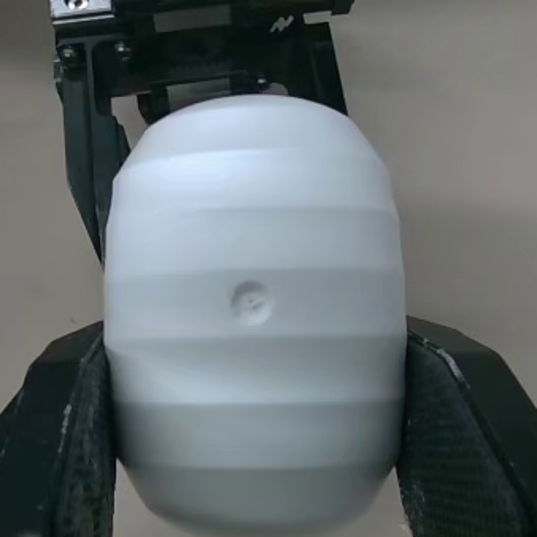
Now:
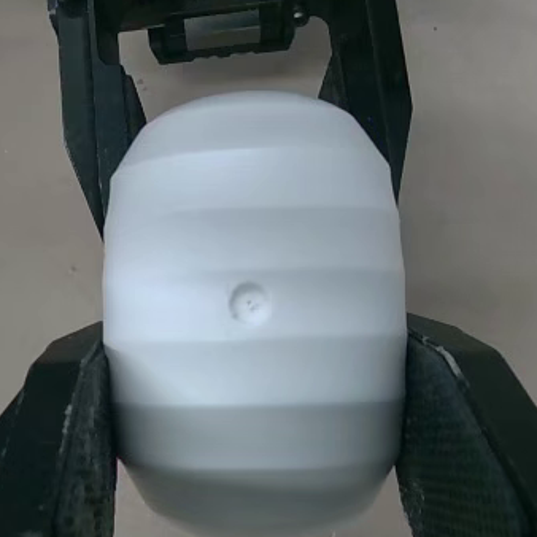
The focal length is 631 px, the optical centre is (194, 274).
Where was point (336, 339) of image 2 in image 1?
moved
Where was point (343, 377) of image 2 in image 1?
moved
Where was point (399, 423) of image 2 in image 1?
on the gripper
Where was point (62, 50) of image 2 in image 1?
[71, 123]
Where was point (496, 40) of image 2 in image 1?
[434, 113]
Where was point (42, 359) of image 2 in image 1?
on the gripper
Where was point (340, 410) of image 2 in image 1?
moved
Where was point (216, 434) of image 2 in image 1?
moved
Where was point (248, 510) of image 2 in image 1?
moved
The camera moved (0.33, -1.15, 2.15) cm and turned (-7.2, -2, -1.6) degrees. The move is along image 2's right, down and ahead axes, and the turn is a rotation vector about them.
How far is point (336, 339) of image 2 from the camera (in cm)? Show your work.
Match in image 1: it moved, so can't triangulate
Depth by eye ≈ 7.8 cm
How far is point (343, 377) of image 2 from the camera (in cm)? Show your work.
Match in image 1: it moved, so can't triangulate
Depth by eye ≈ 7.8 cm
